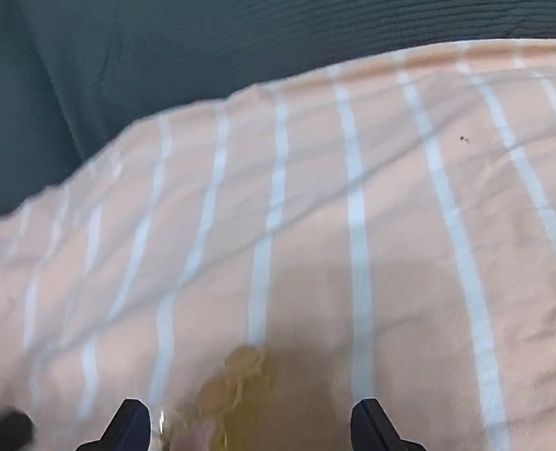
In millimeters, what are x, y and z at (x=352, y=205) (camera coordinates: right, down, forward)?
(44, -13, 232)

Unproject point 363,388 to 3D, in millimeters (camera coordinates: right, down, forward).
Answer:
(37, 67, 152)

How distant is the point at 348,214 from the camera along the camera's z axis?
0.749 feet

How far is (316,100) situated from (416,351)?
0.233 meters

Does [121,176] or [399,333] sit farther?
[121,176]

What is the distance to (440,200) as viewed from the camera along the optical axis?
212mm

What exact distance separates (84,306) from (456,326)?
242 mm

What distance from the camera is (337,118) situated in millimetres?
302

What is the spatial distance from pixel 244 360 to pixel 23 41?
41.9 centimetres

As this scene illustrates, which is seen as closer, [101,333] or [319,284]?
[319,284]

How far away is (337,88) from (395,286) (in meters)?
0.199

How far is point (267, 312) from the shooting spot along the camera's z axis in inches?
7.74

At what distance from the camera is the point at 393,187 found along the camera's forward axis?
0.758ft

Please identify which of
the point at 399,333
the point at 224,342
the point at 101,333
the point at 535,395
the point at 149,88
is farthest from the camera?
the point at 149,88

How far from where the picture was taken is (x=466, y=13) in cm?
26.3

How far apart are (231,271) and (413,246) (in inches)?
3.98

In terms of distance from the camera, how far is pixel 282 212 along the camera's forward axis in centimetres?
25.4

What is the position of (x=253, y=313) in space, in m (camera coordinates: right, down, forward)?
(-0.013, 0.045, 0.199)

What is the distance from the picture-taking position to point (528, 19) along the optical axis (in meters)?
0.252

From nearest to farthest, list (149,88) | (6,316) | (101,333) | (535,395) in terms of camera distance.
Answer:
(535,395) → (101,333) → (6,316) → (149,88)

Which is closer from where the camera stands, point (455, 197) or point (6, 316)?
point (455, 197)

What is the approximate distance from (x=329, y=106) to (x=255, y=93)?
0.228ft

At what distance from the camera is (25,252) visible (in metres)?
0.358
